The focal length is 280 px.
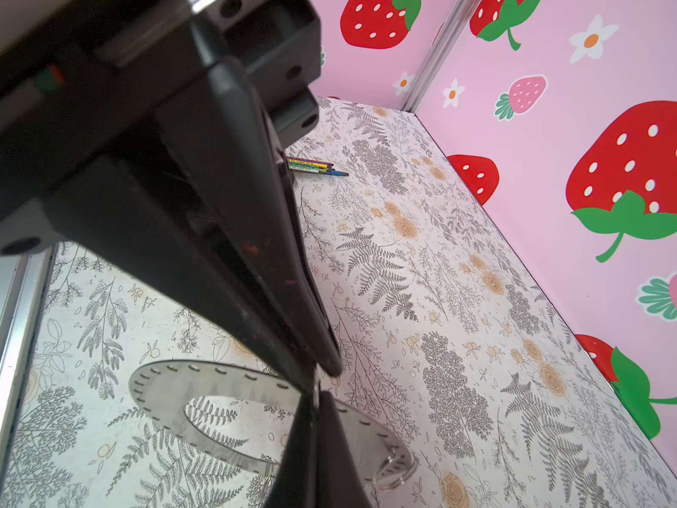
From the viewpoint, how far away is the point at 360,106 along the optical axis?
2.282 ft

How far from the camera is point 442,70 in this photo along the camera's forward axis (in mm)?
742

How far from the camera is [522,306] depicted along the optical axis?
500 mm

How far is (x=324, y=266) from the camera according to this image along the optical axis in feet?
1.272

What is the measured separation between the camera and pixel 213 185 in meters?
0.061

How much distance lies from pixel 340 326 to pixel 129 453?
0.222 meters

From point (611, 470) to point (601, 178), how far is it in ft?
1.303

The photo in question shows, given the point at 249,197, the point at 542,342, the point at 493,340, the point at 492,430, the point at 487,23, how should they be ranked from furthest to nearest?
the point at 487,23
the point at 542,342
the point at 493,340
the point at 492,430
the point at 249,197

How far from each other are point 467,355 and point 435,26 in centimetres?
70.4

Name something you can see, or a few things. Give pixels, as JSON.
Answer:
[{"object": "flat dark grey ring-shaped disc", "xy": [161, 392]}, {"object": "small silver metal split ring", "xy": [395, 470]}]

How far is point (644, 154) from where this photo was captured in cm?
45.6

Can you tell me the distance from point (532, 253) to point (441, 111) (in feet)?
1.308

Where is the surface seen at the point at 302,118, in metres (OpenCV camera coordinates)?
(-0.014, -0.049, 0.108)

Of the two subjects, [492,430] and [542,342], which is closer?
[492,430]

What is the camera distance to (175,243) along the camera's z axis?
0.206 feet

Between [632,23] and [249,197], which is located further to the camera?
[632,23]

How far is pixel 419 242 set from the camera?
49.3 centimetres

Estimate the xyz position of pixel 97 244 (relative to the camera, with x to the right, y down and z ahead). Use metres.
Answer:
(-0.053, -0.002, 0.059)
